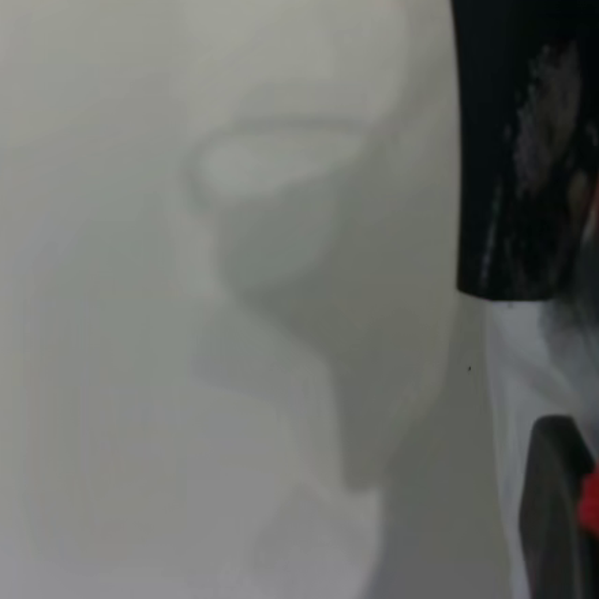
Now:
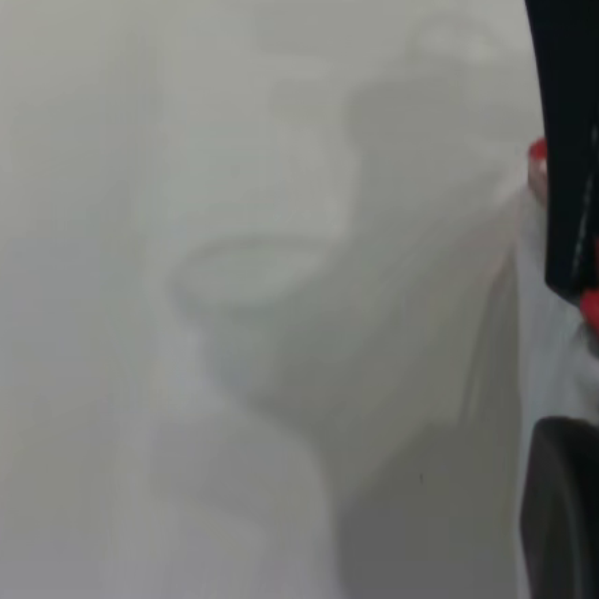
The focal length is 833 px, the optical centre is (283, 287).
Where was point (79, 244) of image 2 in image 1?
[52, 138]
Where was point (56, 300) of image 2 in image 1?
[32, 205]
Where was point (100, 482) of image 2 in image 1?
[95, 405]
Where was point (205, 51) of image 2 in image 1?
out of view
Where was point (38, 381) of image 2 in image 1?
[20, 297]
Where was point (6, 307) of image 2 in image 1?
out of view
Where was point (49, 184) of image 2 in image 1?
[12, 69]
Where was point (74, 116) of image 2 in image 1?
out of view
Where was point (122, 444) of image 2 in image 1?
[116, 361]
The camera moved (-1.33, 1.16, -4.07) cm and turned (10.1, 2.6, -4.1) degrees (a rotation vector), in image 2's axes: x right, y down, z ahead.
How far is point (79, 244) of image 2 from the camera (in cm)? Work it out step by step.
In image 1: (52, 138)
Lens distortion: small
With the camera's turn undone = (52, 138) rotated by (-10.1, -2.6, 4.1) degrees = (21, 268)
Shift in x = 21 − 79 = -58 px
Pixels from centre = 21 − 283 = -262 px
Depth = (focal length × move right − pixels from centre × move ahead) ÷ shift = (833 × (-1.33) − (-262) × (-4.07)) ÷ (-58) = (-1107.89 − 1066.34) ÷ (-58) = -2174.23 ÷ (-58) = 37.5 cm
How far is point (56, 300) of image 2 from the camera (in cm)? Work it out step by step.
In image 1: (32, 205)
Lens distortion: small
With the camera's turn undone = (32, 205) rotated by (-10.1, -2.6, 4.1) degrees = (-8, 333)
Shift in x = -8 − 56 = -64 px
Pixels from centre = -8 − 283 = -291 px
Depth = (focal length × move right − pixels from centre × move ahead) ÷ shift = (833 × (-1.33) − (-291) × (-4.07)) ÷ (-64) = (-1107.89 − 1184.37) ÷ (-64) = -2292.26 ÷ (-64) = 35.8 cm
